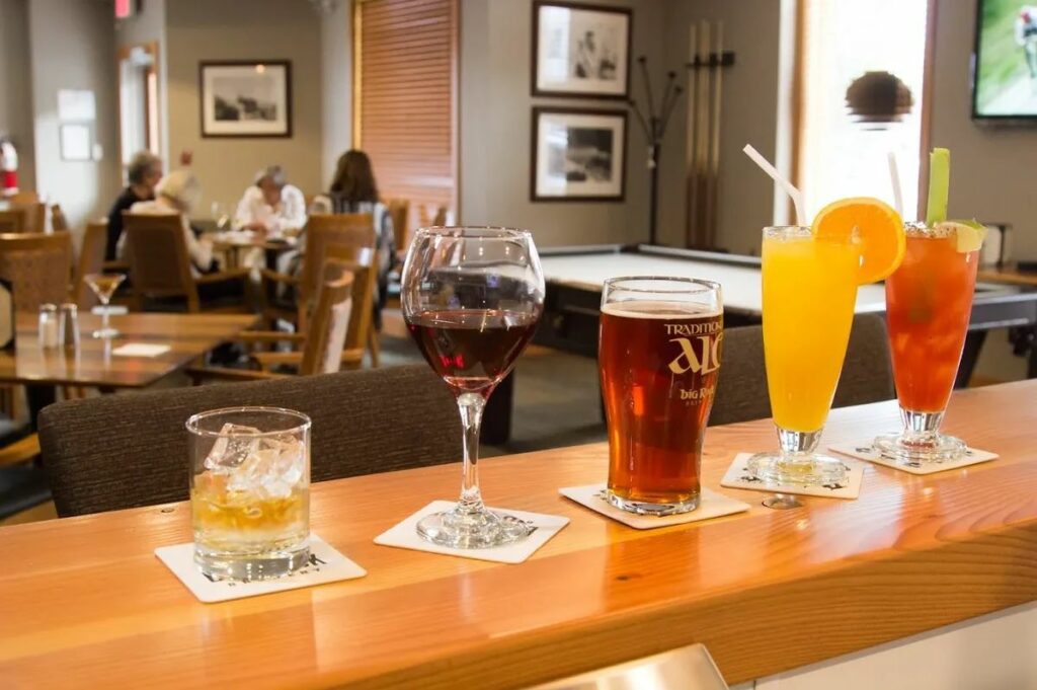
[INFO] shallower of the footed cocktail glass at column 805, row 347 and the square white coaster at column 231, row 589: The square white coaster.
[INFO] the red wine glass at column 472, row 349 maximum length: 21.2 cm.
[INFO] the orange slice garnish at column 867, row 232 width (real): 6.8 cm.
